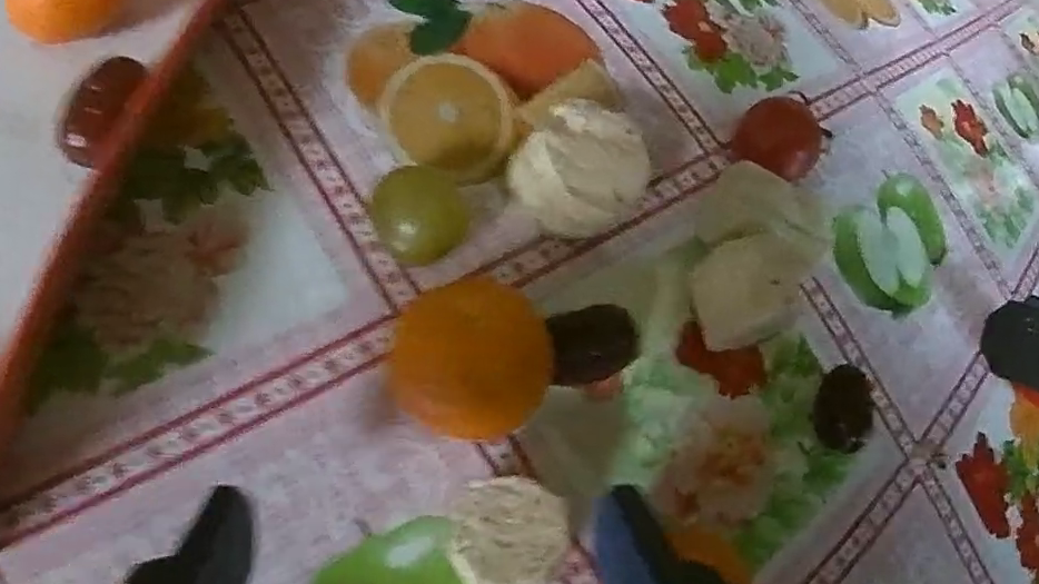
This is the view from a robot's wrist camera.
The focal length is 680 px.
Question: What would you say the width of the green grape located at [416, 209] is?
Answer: 2.2 centimetres.

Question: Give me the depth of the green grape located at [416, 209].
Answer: 16.0 centimetres.

